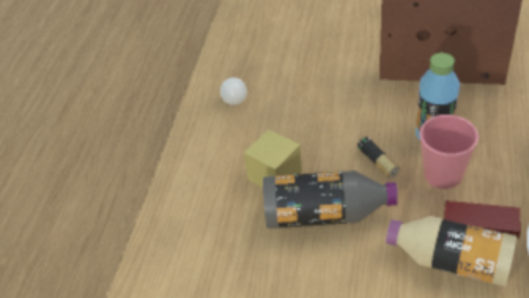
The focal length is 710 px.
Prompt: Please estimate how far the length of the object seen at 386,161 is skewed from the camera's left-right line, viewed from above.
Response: 59°.

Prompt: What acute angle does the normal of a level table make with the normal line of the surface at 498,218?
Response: 0°.

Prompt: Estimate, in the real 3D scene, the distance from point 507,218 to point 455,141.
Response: 13 centimetres.

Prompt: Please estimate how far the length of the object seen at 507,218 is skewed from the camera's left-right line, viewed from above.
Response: 12°.

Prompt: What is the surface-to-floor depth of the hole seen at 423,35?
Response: 1 centimetre.

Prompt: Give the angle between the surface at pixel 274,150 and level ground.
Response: 0°.

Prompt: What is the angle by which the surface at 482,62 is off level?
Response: 90°.

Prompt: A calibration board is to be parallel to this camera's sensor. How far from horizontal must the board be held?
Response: 45°.

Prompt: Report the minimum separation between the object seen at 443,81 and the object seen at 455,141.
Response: 2 centimetres.

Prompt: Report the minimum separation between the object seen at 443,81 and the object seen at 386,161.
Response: 6 centimetres.

